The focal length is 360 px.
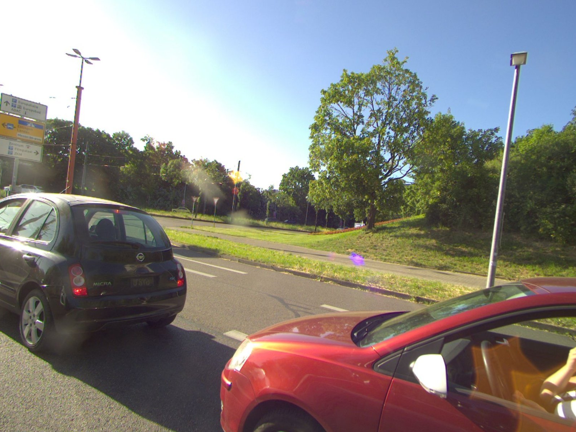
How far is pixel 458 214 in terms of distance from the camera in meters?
20.7

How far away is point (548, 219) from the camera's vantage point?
17.4 meters

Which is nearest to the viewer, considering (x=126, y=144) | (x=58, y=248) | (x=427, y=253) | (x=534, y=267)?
(x=58, y=248)

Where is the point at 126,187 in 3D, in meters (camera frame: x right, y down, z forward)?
(-32.77, -5.64, 71.69)

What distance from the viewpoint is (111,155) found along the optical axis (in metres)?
64.1

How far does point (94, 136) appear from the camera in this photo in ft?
213

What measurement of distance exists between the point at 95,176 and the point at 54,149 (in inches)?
307

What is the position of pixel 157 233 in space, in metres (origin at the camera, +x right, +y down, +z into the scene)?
(-1.60, 0.21, 4.33)

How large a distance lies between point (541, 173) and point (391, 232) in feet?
28.6

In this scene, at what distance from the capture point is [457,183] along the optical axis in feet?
75.3

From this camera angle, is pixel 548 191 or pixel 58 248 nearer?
pixel 58 248

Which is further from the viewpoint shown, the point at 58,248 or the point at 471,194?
the point at 471,194

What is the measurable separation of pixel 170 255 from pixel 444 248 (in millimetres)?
17304

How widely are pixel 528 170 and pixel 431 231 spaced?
5.76 meters

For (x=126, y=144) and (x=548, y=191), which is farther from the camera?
(x=126, y=144)

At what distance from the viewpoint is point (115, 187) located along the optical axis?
226 ft

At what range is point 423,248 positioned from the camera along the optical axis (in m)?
19.1

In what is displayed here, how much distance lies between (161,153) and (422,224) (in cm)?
6776

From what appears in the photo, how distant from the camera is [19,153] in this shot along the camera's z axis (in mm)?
19972

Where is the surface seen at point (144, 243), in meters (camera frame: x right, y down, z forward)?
(-1.63, 0.31, 4.01)

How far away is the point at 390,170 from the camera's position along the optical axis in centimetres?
2427

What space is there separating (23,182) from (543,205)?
7557 centimetres

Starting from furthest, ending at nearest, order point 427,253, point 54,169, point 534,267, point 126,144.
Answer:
point 126,144 > point 54,169 > point 427,253 > point 534,267
